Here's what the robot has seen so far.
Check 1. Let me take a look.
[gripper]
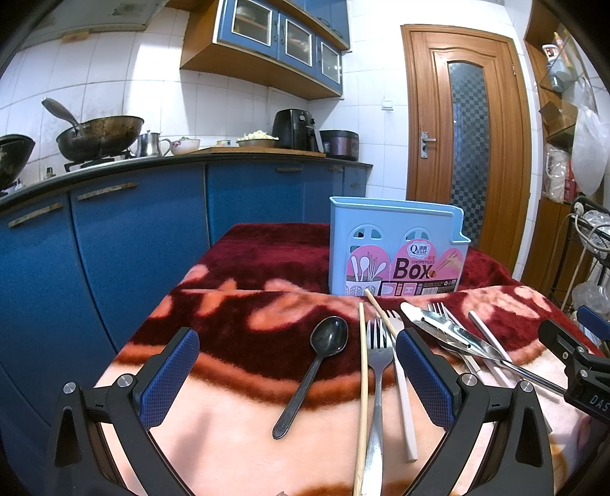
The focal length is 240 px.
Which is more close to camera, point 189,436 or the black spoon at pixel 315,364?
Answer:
point 189,436
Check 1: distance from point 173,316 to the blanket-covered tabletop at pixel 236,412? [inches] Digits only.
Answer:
5.3
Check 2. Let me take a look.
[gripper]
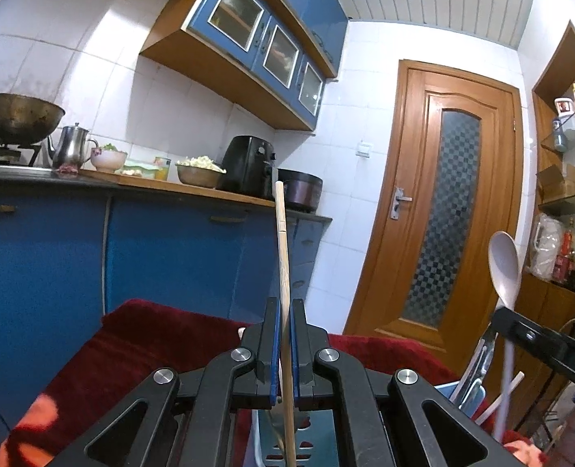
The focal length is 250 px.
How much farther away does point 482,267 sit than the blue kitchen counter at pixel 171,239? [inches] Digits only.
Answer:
20.6
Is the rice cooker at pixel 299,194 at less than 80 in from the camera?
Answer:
Yes.
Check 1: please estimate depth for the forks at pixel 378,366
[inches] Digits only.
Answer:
6.4
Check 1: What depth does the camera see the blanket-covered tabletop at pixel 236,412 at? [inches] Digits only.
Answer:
5.0
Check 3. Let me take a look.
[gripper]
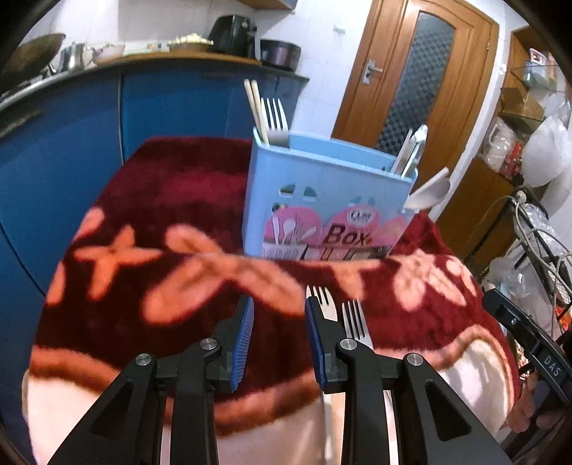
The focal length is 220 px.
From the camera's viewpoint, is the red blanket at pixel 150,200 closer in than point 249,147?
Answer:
Yes.
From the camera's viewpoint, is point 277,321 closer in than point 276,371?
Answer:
No.
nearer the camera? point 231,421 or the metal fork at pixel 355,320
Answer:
point 231,421
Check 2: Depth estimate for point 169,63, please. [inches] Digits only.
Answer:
31.3
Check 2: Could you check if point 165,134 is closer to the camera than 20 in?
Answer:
No.
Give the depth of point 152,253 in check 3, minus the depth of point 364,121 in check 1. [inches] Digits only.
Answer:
-48.2
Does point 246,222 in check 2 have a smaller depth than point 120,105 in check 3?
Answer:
No.
